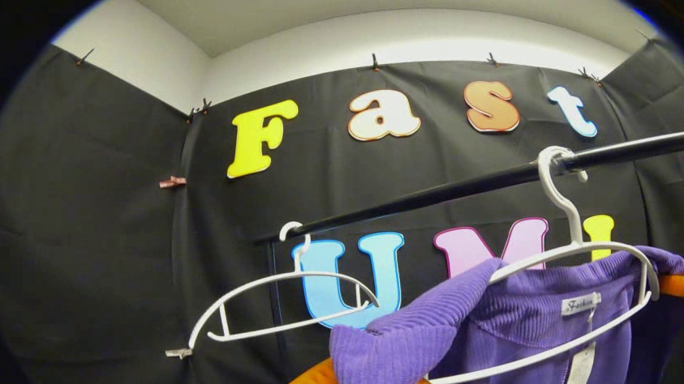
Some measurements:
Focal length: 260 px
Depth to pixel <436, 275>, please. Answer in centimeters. 62.8 centimeters from the camera.
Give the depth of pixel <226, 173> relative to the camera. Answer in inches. 37.2 inches.
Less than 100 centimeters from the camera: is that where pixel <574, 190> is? Yes.
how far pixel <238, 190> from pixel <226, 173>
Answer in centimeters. Approximately 11.4 centimeters.
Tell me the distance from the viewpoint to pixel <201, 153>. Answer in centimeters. Roughly 104.0 centimeters.
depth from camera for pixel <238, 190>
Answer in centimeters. Pixel <238, 190> sits about 89.9 centimeters away.
